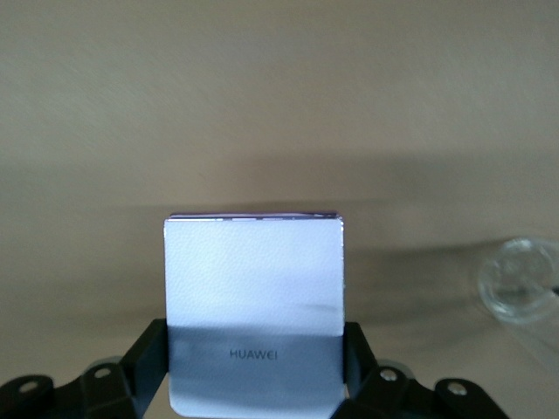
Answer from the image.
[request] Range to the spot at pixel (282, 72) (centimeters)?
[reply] 20.0 cm.
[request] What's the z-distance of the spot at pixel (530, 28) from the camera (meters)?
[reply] 0.202 m.
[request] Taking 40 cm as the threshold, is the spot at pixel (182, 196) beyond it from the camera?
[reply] No.
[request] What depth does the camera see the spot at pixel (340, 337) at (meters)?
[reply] 0.134 m.
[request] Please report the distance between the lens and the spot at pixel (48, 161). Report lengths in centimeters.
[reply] 20.4 cm.
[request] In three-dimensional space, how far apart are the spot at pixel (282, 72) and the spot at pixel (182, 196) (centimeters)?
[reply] 9.7 cm.
